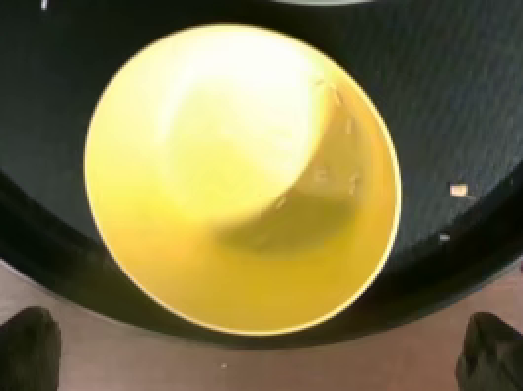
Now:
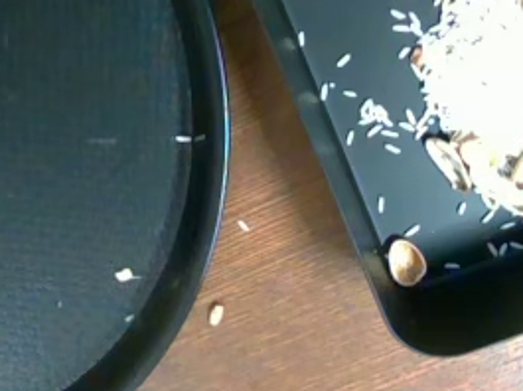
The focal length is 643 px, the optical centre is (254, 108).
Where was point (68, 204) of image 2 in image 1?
[431, 102]
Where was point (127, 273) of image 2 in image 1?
[462, 188]
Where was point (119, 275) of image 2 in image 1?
[454, 187]
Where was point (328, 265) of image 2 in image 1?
out of view
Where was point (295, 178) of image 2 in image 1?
out of view
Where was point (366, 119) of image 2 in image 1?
out of view
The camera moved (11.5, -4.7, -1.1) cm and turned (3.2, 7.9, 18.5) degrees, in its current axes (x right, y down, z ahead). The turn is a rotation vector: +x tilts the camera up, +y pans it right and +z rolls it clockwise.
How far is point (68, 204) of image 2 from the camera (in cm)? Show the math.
Match in image 1: (431, 102)
Lens distortion: small
Corrected for the turn = (431, 102) rotated by (-3.2, -7.9, -18.5) degrees = (335, 97)
Disparity in x = 335 - 68 = 267 px
Pixels from centre = 335 - 254 = 81 px
Depth = (focal length * move right - pixels from centre * move ahead) / disparity = (643 * 11.5 - 81 * (-1.1)) / 267 = (7394.5 - (-89.1)) / 267 = 7483.6 / 267 = 28.0 cm
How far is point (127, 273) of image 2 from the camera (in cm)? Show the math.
Match in image 1: (462, 188)
Lens distortion: small
Corrected for the turn = (462, 188) rotated by (-3.2, -7.9, -18.5) degrees = (390, 166)
Disparity in x = 390 - 127 = 263 px
Pixels from centre = 390 - 254 = 136 px
Depth = (focal length * move right - pixels from centre * move ahead) / disparity = (643 * 11.5 - 136 * (-1.1)) / 263 = (7394.5 - (-149.6)) / 263 = 7544.1 / 263 = 28.7 cm
